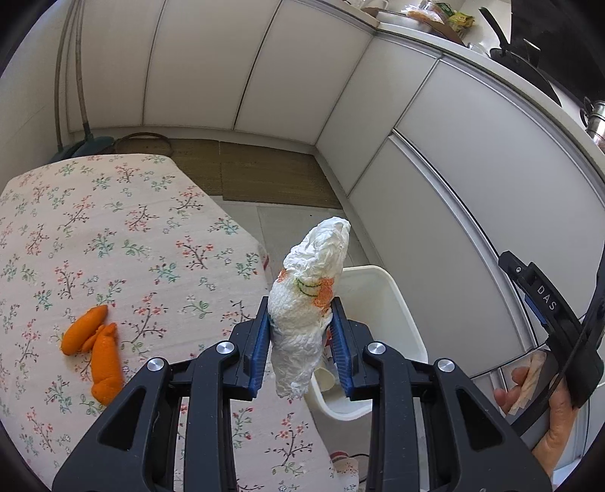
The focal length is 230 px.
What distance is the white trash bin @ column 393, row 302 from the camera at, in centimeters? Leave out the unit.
41.0
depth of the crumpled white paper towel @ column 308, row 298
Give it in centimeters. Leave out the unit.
10.2
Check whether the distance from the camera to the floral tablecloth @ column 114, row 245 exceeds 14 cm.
Yes.
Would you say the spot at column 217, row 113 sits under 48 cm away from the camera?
No.
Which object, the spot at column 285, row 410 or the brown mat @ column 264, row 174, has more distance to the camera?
brown mat @ column 264, row 174
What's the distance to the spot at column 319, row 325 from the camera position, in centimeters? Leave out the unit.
10.3
